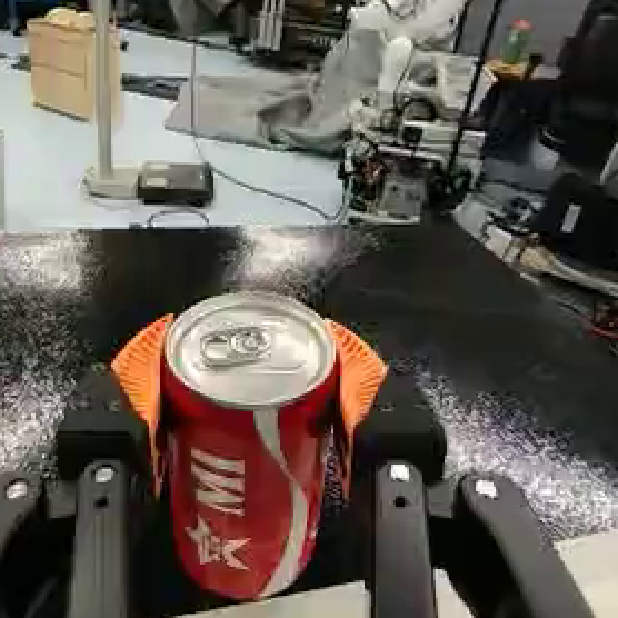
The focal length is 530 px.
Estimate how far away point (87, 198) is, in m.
2.461
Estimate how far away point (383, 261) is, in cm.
48.4
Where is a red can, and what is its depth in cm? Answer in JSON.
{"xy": [247, 356], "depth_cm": 16.5}
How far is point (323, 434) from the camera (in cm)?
16.9
